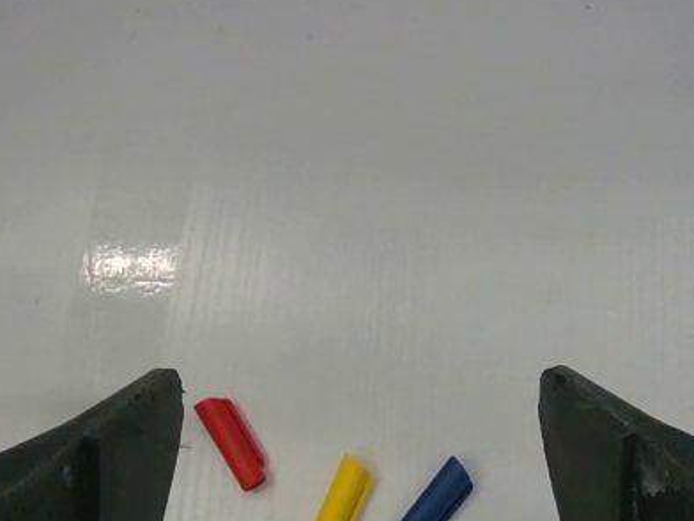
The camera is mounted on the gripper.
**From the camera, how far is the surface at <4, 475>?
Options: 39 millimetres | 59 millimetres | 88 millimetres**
88 millimetres

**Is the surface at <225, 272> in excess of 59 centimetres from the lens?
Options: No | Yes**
No

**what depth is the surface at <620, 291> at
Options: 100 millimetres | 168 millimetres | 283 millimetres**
283 millimetres

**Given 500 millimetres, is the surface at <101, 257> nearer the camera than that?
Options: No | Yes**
Yes

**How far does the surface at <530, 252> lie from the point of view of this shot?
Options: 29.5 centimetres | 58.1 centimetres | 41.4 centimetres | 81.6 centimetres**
29.5 centimetres

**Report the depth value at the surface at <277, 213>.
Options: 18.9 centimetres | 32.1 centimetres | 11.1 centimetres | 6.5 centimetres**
32.1 centimetres

